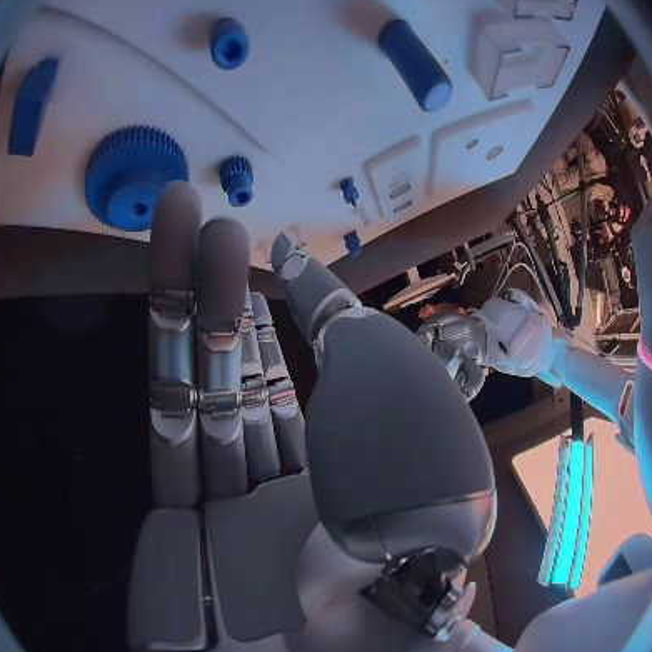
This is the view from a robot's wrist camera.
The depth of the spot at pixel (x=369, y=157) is 6.4 in.
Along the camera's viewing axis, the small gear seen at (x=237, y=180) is 4.4 in out.
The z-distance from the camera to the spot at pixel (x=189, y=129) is 3.3 in.
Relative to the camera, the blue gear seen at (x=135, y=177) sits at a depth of 2.9 in.
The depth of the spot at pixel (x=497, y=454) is 77.7 in.
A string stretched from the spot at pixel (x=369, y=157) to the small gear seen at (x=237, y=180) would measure 4.2 in.
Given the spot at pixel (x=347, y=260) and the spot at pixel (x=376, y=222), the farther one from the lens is the spot at pixel (x=347, y=260).
